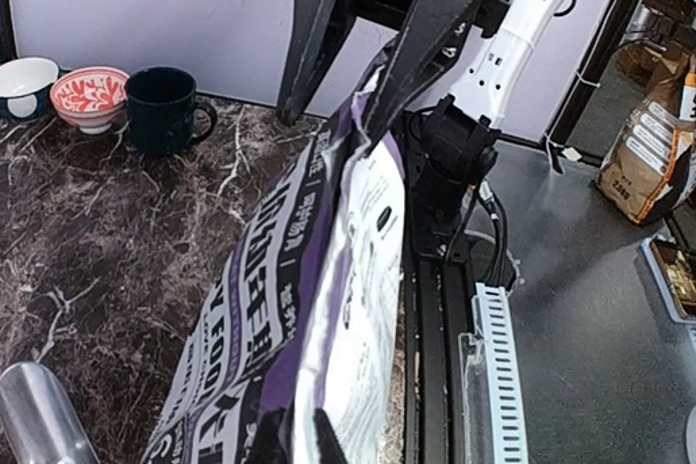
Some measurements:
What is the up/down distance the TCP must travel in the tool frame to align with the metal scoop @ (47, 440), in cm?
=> down: 19.4
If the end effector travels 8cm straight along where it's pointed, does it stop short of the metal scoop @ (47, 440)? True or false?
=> true
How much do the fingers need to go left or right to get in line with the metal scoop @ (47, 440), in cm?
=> left: 17.5
